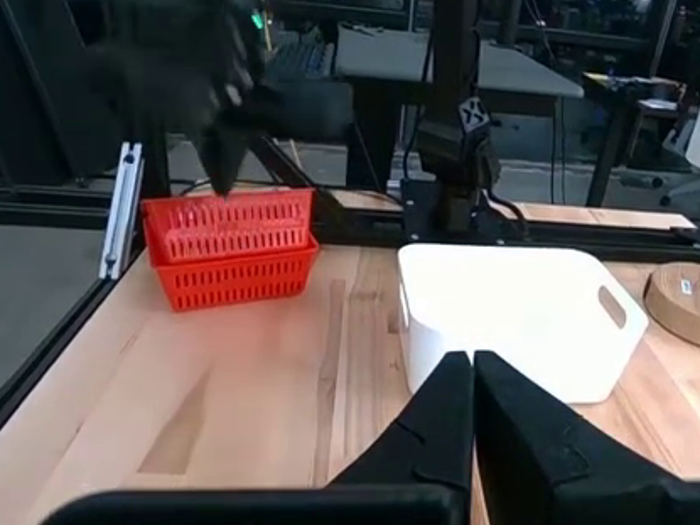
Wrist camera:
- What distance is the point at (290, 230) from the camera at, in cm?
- Its depth is about 57.6 cm.
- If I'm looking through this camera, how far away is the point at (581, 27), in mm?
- The point at (581, 27) sits about 3461 mm away.
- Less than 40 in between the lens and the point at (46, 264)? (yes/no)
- no
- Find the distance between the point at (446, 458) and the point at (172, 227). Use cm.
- 52.2 cm or so.
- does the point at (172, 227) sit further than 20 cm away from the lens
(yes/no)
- yes
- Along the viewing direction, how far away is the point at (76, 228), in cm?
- Looks like 69.6 cm.
